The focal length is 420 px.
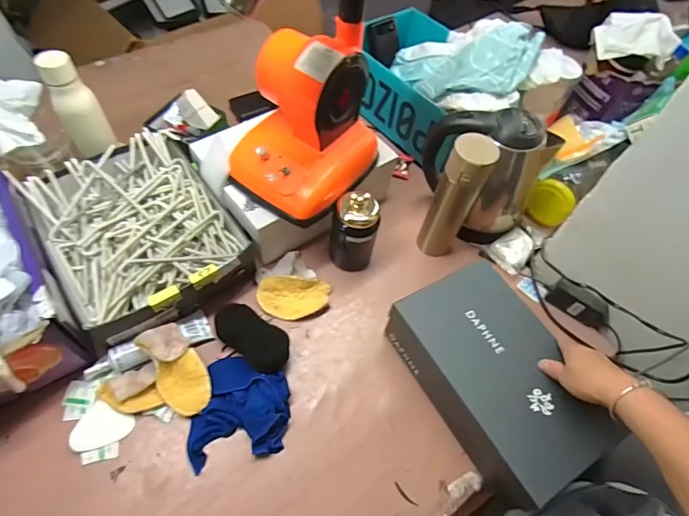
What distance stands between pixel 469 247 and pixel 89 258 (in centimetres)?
64.5

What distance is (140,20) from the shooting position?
1.907m

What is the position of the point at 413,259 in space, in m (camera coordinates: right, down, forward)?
(0.126, 0.003, 0.780)

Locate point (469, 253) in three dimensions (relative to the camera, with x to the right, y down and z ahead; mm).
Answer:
(231, -9, 788)

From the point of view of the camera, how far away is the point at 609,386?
18.39 inches

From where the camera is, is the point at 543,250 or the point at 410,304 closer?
the point at 410,304

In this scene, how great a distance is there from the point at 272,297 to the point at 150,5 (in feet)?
6.123

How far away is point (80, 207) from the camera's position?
70.7cm

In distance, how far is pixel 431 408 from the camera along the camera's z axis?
630mm

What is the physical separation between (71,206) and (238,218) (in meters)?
0.282

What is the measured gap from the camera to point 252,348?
0.631 meters

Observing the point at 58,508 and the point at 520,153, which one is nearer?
the point at 58,508

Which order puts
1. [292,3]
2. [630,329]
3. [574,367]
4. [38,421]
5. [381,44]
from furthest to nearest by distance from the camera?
[292,3], [381,44], [630,329], [38,421], [574,367]

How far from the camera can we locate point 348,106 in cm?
63.9

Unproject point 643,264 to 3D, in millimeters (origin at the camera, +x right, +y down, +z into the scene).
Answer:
(435, 9, 621)

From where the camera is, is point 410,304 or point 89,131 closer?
point 410,304

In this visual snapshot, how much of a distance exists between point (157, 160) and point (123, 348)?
34.1cm

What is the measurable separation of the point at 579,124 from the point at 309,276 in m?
0.616

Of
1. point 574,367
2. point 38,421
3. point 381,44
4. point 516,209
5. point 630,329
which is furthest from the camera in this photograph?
point 381,44

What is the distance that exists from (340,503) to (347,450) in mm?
65

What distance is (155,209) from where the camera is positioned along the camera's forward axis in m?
0.709

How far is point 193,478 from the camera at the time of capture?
561mm

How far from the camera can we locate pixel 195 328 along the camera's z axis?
0.656 metres
